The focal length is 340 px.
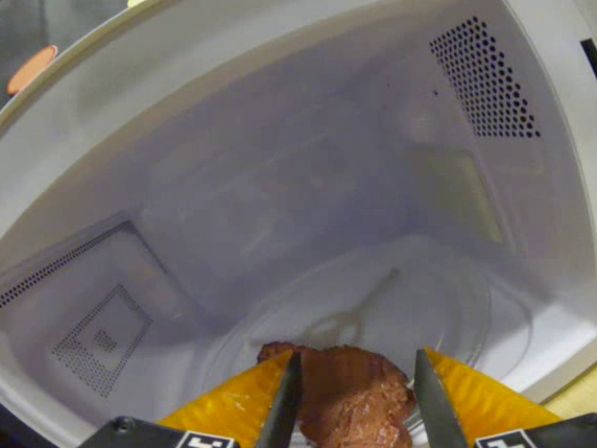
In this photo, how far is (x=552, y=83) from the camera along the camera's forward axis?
7.2 centimetres

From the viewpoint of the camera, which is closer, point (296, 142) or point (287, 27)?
point (287, 27)

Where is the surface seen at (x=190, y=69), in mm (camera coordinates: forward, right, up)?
(68, -27, 41)

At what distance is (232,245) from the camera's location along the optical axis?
365 mm

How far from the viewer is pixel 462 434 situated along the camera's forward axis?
6.3 cm

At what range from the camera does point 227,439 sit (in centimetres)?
6.7

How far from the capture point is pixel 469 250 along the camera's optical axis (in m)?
0.216

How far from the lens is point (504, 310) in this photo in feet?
0.541

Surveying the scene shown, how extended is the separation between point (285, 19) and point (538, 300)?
0.198m

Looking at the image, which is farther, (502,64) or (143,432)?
(502,64)

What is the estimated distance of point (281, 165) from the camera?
34.3 centimetres

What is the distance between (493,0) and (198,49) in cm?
9.0

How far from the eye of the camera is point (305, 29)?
68 millimetres

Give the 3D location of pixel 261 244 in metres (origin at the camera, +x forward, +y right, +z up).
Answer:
(0.370, -0.042, -0.026)

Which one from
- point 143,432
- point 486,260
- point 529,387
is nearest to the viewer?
point 143,432

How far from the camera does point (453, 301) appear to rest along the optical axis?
19.8 centimetres

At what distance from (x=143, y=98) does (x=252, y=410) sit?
0.352 feet

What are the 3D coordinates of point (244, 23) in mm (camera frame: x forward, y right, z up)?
(64, -15, 53)

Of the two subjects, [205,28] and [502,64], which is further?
[502,64]

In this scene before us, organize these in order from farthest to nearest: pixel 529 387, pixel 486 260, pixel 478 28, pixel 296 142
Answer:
pixel 296 142 → pixel 486 260 → pixel 529 387 → pixel 478 28

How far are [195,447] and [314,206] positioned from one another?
1.040 ft
